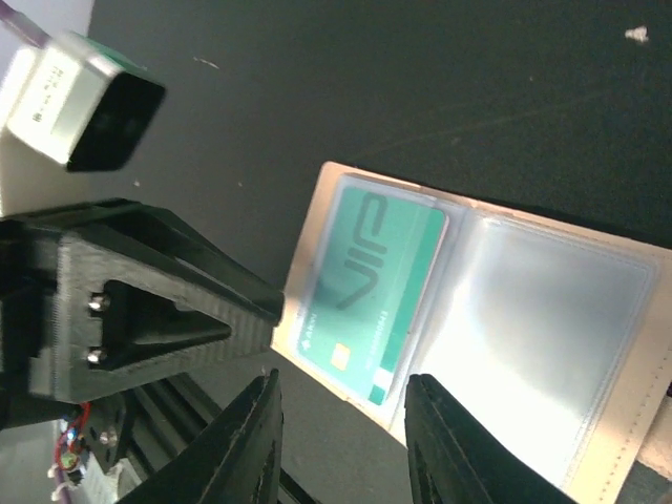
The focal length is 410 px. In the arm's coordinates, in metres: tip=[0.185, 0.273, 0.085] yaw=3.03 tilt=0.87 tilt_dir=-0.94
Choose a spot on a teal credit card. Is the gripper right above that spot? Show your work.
Teal credit card: at (381, 238)
Where the gripper would land: (471, 365)
Offset right in the picture: about -0.036 m
Offset up in the picture: about 0.051 m
Picture right, in the arm's axes = (cos(yaw), sin(yaw)) = (cos(3.03), sin(3.03)) = (-0.994, 0.111)
Picture up, in the arm's axes = (-sin(yaw), cos(yaw)) = (-0.111, -0.994)
Move = offset right * picture right + offset up * picture up = -0.036 * (-0.994, 0.111) + 0.051 * (-0.111, -0.994) = (0.030, -0.055) m
New position = tip + move = (0.185, 0.273) + (0.030, -0.055) = (0.215, 0.218) m
Length of the move = sqrt(0.030^2 + (-0.055)^2) = 0.063 m
Lined up (within 0.02 m)? 0.063 >= 0.02, so no
